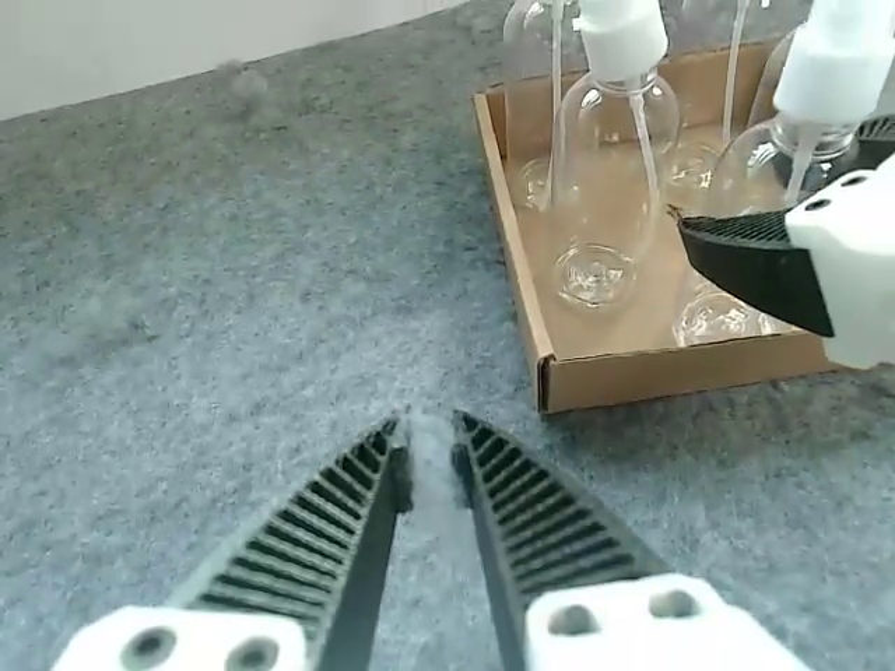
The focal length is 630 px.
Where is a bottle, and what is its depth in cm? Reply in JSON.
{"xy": [620, 115], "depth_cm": 19.9}
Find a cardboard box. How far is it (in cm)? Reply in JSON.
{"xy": [617, 357], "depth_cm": 21.3}
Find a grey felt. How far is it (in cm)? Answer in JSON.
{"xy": [246, 269], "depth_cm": 30.2}
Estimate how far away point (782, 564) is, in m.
0.205
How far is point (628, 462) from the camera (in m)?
0.229
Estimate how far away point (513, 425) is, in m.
0.242
